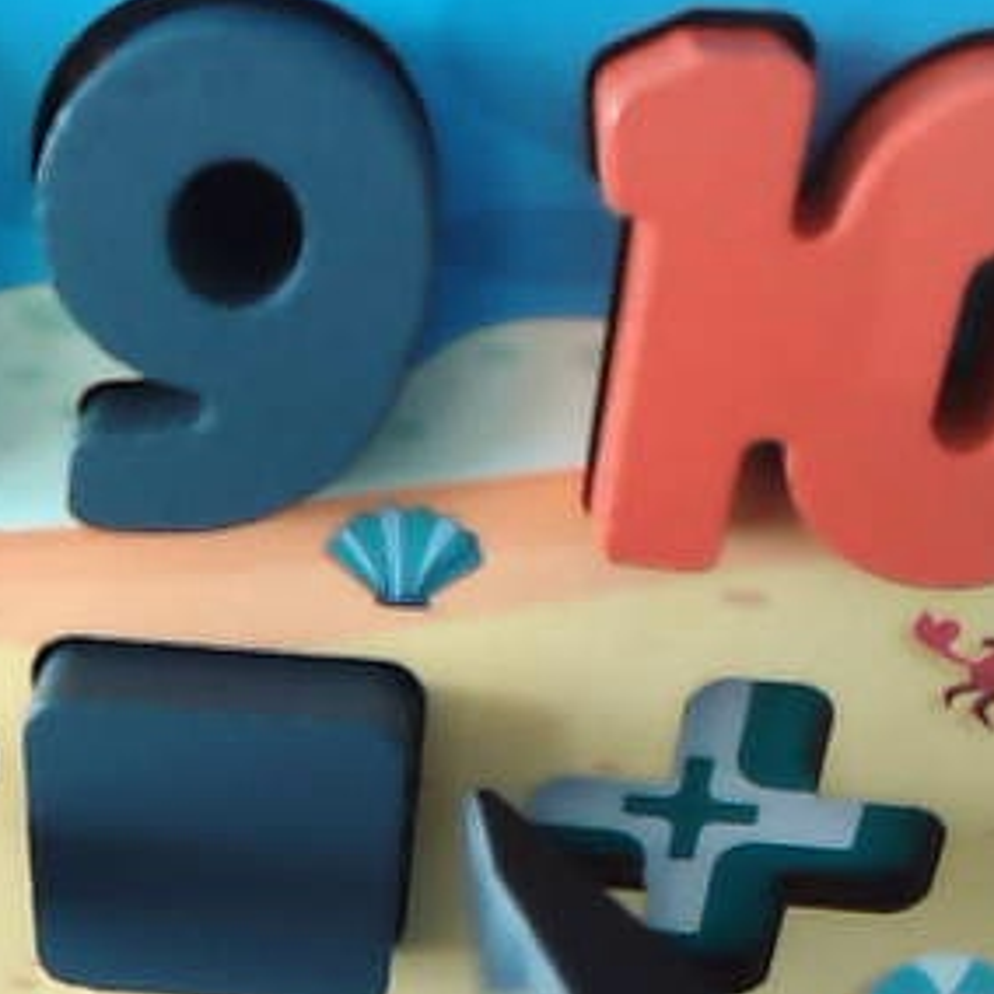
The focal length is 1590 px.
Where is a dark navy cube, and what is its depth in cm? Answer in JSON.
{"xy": [222, 792], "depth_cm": 13.3}
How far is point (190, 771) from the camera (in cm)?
13.2
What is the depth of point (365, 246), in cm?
10.8
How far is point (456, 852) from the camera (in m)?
0.145
